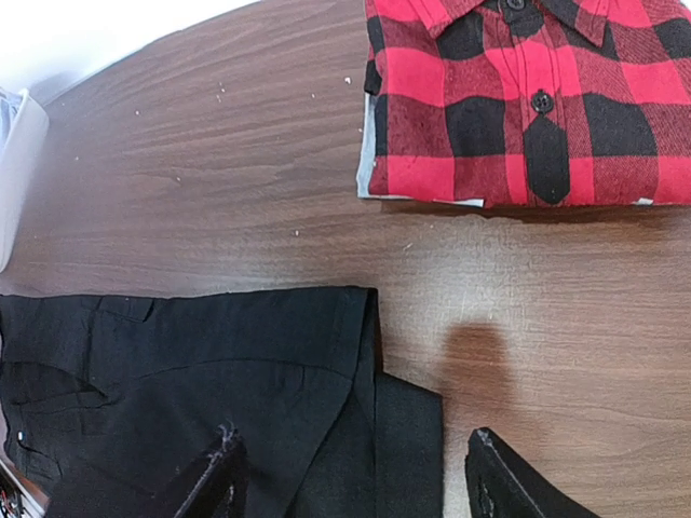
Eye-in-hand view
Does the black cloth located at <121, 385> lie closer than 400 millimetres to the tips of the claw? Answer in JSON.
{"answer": true}

